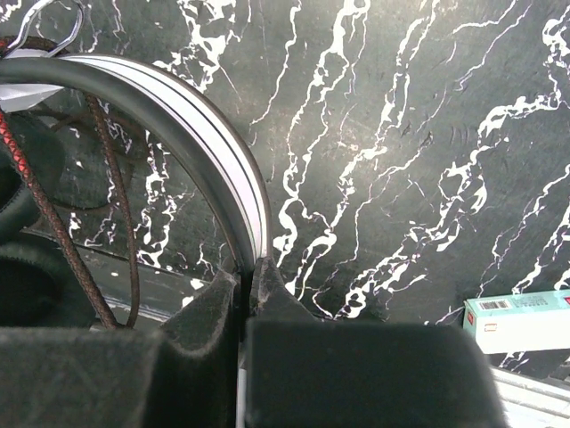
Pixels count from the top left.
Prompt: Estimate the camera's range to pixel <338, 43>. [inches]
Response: 12.2 in

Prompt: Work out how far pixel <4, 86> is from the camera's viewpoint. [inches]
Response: 4.9 in

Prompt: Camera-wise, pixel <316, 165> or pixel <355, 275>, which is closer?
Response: Pixel <316, 165>

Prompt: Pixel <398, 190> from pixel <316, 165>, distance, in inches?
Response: 3.2 in

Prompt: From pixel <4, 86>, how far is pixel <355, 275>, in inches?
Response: 14.2 in

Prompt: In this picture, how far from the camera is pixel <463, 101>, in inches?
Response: 13.0 in

